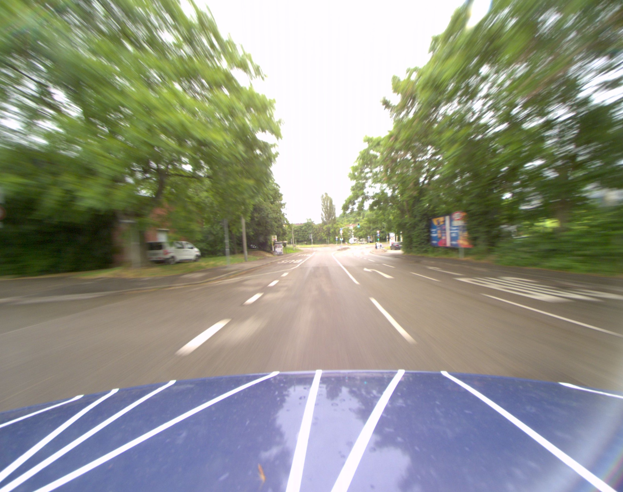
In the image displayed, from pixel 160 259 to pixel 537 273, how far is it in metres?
21.9

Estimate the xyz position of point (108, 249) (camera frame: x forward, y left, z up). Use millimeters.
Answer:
(17289, 13894, -218)

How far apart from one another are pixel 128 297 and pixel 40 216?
8.09 meters

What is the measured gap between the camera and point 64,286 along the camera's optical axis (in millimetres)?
10693

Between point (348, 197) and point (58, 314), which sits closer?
point (58, 314)

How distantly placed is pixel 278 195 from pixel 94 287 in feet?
97.1

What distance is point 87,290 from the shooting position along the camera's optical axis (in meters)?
9.81

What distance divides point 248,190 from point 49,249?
1145 cm

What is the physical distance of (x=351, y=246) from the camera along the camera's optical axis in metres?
75.9

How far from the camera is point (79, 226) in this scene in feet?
44.9

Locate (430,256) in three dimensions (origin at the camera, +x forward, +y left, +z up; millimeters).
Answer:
(20995, -10503, -952)

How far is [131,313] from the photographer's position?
6.55 metres

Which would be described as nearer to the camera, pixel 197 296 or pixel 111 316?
pixel 111 316

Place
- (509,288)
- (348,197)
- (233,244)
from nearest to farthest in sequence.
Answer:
1. (509,288)
2. (348,197)
3. (233,244)

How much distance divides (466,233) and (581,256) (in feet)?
30.1

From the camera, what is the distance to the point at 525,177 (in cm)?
1395

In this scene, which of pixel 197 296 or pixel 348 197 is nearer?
pixel 197 296

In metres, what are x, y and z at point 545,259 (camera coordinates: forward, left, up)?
(9.93, -9.90, -0.57)

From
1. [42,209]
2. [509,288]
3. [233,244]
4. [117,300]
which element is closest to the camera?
[509,288]

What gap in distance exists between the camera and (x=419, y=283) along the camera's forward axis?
9727 mm

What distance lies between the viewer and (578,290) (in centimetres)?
712

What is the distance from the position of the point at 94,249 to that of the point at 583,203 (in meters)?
27.3

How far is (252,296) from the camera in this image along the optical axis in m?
8.20
